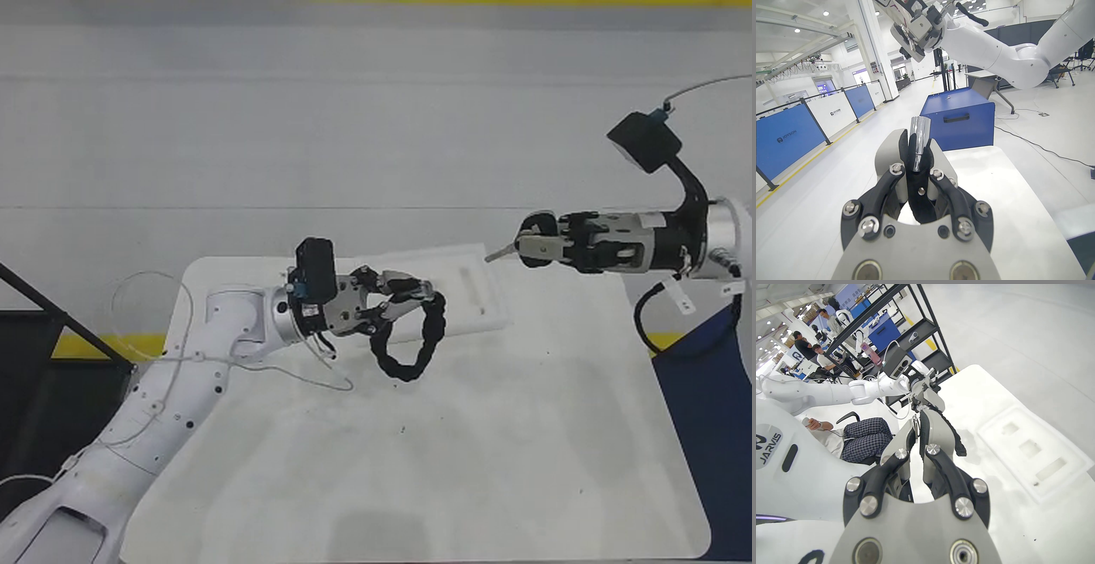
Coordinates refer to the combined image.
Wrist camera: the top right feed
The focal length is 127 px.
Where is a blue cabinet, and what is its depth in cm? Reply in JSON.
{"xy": [959, 116], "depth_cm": 69.3}
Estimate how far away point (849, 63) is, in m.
5.643
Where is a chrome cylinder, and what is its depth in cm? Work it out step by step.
Position in the image: (920, 137)
Opposite edges: (916, 171), (921, 116)
Size in pixels = sqrt((921 - 916)^2 + (171 - 116)^2) = 55 px
True size ≈ 5.2 cm
Distance from the camera = focal length * true size / size in pixels = 127 * 5.2 / 55 = 12.0 cm
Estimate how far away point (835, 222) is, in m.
1.177
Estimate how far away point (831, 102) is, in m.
3.402
